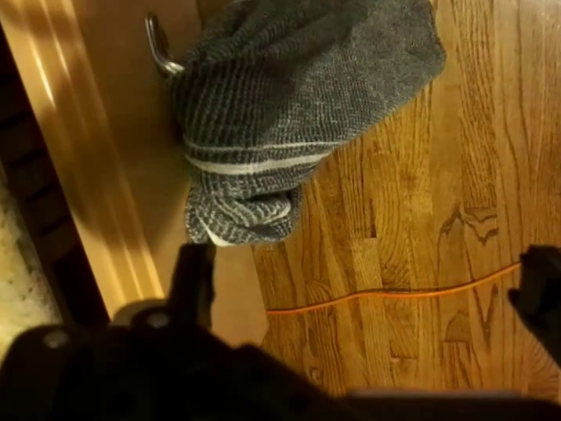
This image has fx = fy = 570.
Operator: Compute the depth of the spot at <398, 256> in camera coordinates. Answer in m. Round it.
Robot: 1.20 m
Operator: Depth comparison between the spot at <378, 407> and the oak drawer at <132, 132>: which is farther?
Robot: The oak drawer at <132, 132>
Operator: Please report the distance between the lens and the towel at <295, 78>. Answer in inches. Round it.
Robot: 12 in
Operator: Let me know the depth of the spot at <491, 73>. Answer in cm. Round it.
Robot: 100 cm
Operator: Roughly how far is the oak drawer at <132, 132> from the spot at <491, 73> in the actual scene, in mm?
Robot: 888 mm
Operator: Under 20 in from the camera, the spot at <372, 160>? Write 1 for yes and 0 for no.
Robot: 0
